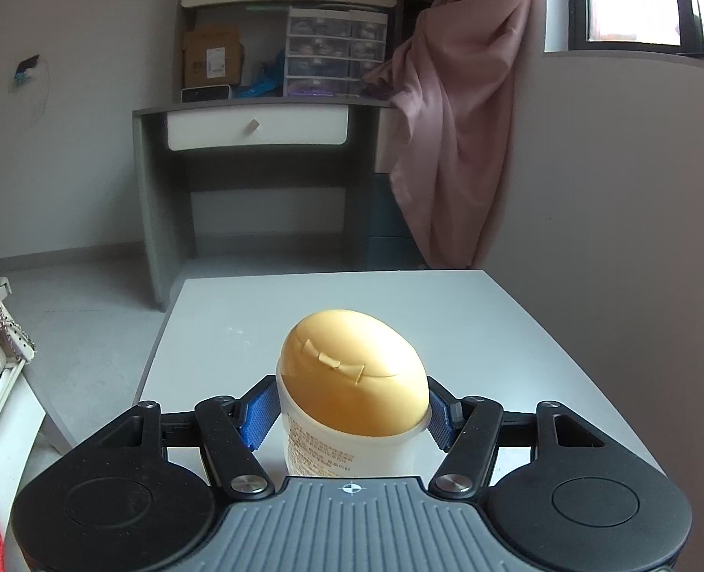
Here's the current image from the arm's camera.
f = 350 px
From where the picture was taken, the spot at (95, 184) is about 134.4 cm away.
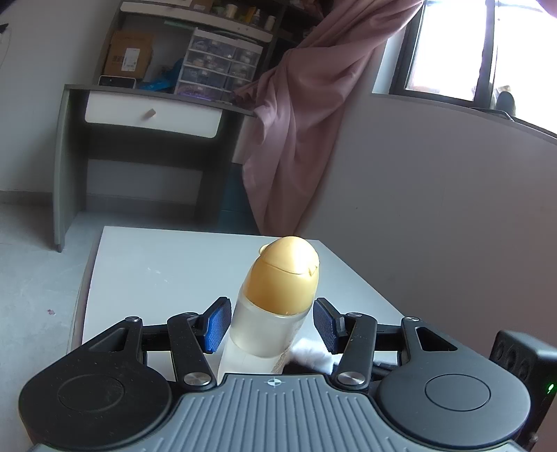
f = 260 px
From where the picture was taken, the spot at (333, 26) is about 86.9 cm away.
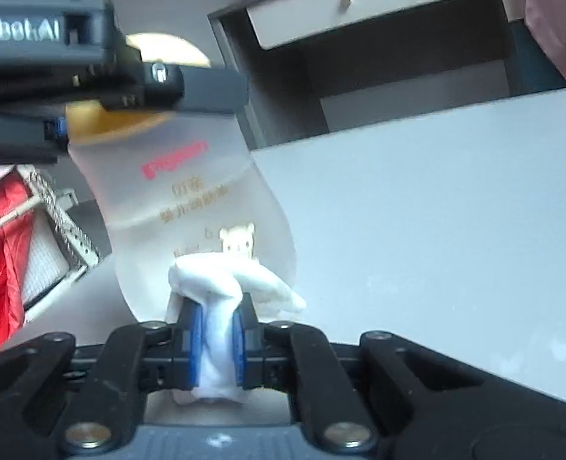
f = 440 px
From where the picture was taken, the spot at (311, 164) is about 38.3 cm away.
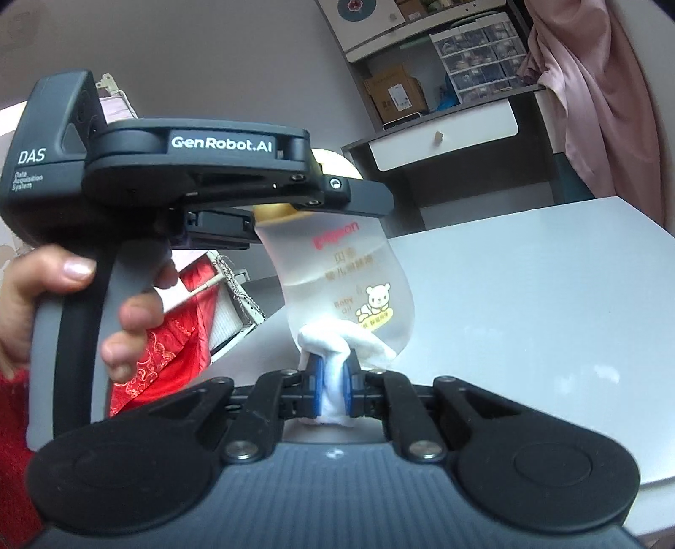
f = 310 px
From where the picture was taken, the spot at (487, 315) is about 18.9 cm away.
